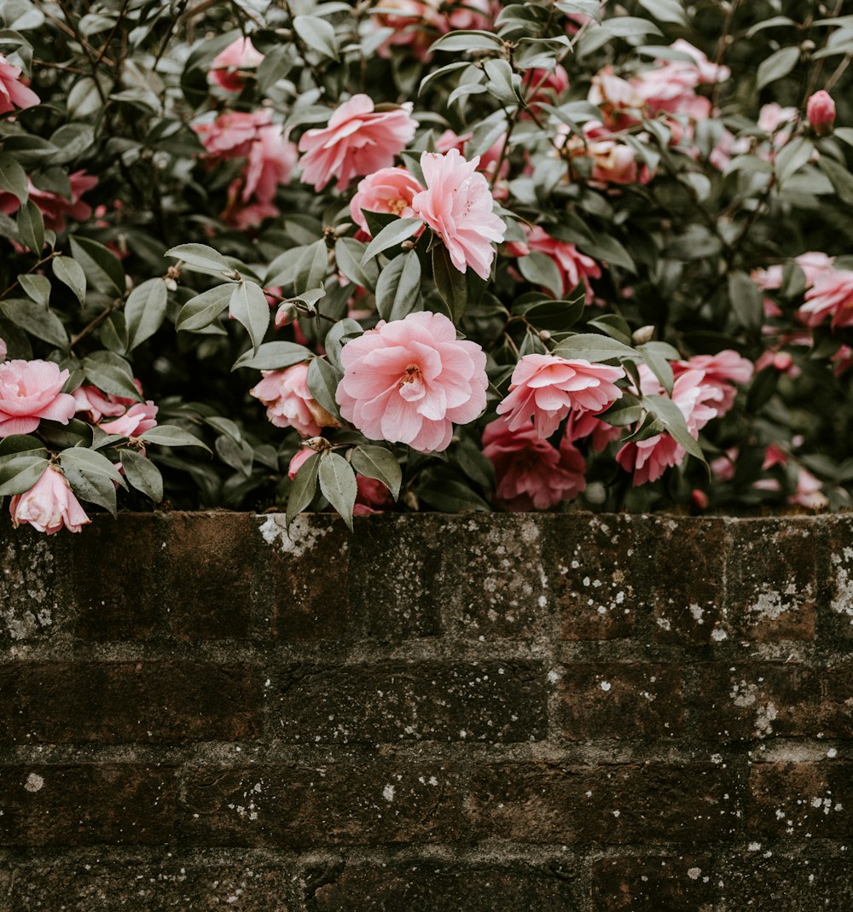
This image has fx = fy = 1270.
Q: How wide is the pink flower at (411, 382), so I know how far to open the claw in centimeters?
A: About 10.7 cm.
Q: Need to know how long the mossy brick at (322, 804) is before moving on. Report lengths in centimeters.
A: About 21.8 cm.
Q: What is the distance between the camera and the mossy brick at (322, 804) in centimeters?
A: About 98.9 cm.
